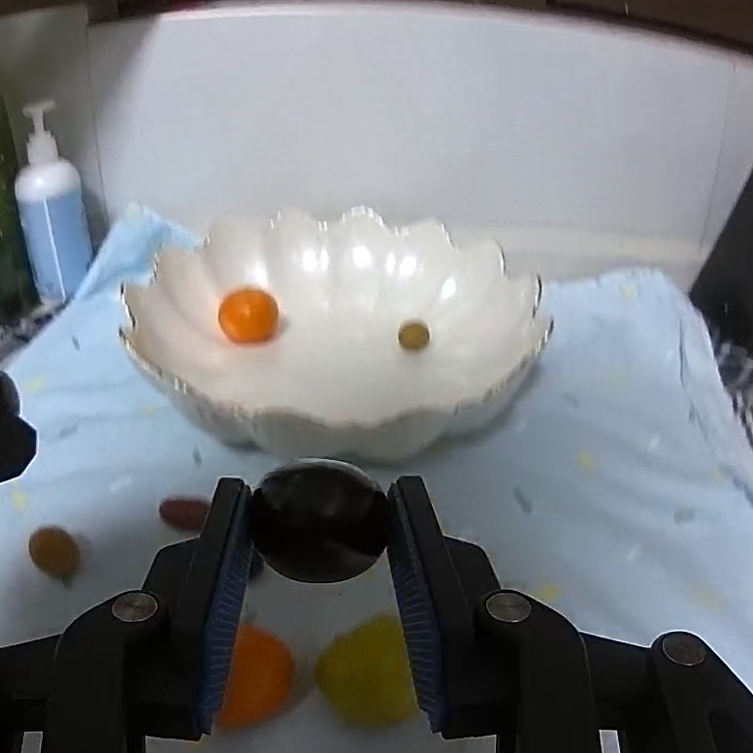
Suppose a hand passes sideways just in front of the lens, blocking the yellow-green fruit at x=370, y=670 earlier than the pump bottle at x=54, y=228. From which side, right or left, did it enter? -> right
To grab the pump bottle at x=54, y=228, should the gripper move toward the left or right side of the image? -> left
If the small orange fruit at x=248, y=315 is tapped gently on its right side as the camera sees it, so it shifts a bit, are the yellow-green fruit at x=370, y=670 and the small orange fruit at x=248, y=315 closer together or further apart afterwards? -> further apart
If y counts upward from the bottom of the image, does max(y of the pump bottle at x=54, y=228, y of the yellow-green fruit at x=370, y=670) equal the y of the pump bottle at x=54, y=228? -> yes
